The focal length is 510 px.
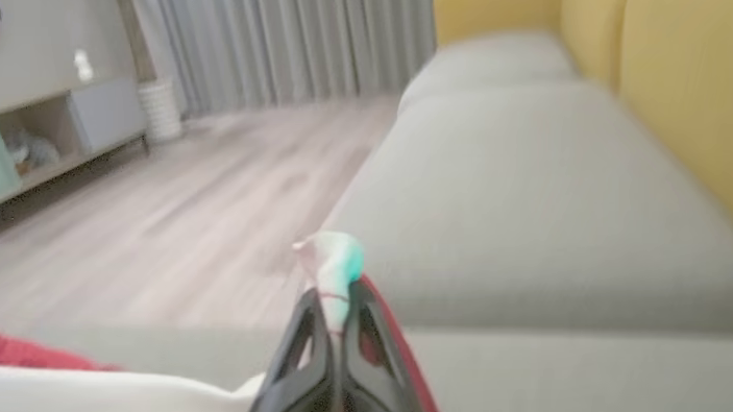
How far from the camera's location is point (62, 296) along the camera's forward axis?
1.511 metres

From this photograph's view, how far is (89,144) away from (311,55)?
176.5cm

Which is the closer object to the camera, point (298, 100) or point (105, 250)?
point (105, 250)

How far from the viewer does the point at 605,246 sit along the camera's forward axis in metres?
0.612

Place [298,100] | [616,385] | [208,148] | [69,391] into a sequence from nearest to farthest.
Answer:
[69,391], [616,385], [208,148], [298,100]

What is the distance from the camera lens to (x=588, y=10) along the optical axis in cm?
184.1

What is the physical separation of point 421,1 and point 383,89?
618mm

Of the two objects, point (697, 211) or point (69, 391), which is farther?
point (697, 211)

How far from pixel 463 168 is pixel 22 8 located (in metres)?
2.935

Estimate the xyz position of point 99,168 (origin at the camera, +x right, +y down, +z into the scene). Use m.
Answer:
(-1.624, -0.229, 3.064)

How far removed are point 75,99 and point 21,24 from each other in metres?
0.601

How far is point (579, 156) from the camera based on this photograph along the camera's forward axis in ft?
2.868

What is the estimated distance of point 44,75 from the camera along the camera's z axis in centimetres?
285.0

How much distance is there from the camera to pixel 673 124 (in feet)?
3.281

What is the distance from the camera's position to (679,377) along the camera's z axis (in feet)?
1.232

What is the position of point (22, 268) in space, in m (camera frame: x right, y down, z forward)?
(-1.255, 0.225, 1.774)

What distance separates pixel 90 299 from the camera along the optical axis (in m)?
1.455

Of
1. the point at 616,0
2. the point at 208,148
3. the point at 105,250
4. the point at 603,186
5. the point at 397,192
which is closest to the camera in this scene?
the point at 603,186

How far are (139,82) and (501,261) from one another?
132.04 inches

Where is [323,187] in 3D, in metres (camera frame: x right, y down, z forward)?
(-0.173, -0.071, 2.078)

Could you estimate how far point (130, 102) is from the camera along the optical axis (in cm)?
302.4

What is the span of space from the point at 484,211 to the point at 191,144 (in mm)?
2814
